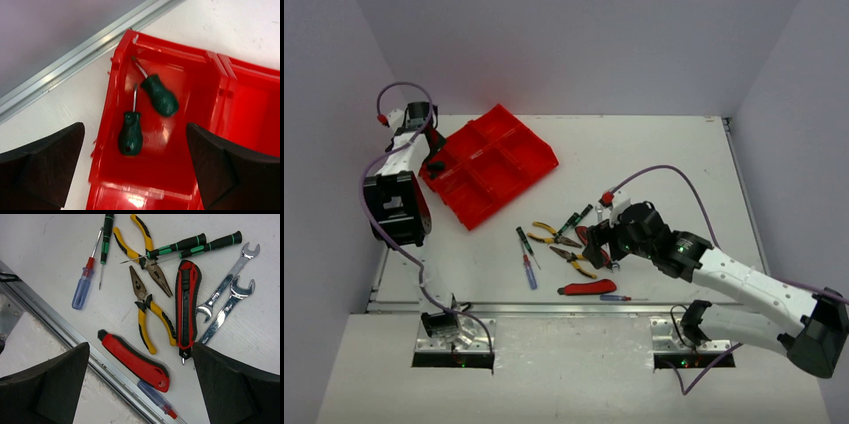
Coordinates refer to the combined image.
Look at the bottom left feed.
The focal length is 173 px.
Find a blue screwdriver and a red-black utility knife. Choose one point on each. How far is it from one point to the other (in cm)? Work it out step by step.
Blue screwdriver: at (83, 286), depth: about 32.5 cm
Red-black utility knife: at (185, 306), depth: about 27.4 cm
Difference in the image plane: about 18.5 cm
Depth difference = 32.5 - 27.4 = 5.1 cm
Total distance = sqrt(difference in the image plane^2 + depth difference^2) = sqrt(18.5^2 + 5.1^2) = 19.2 cm
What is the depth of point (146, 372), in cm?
28.5
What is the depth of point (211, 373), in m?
0.107
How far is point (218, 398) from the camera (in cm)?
9.8
